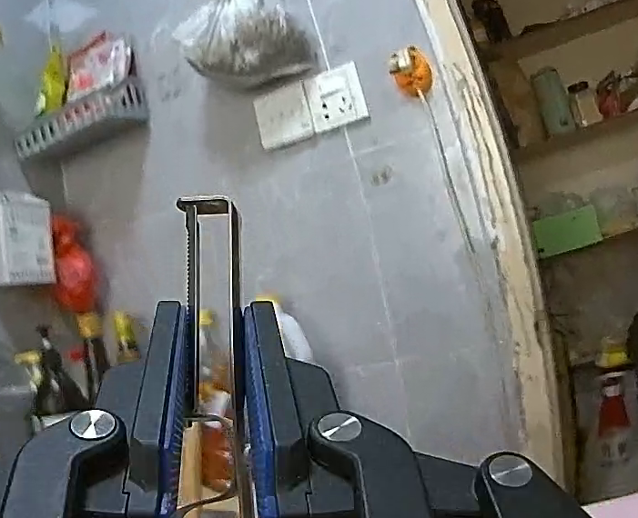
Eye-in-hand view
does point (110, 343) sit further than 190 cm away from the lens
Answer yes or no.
no
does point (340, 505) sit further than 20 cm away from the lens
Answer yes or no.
no
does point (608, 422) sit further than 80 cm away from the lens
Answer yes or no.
yes
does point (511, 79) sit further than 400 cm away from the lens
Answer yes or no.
no
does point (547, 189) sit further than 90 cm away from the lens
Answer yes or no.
yes
